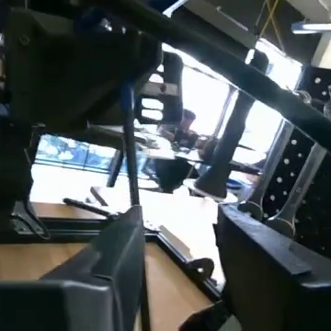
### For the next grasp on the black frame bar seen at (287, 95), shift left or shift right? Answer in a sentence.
The side of the gripper that the black frame bar seen at (287, 95) is on is the right.

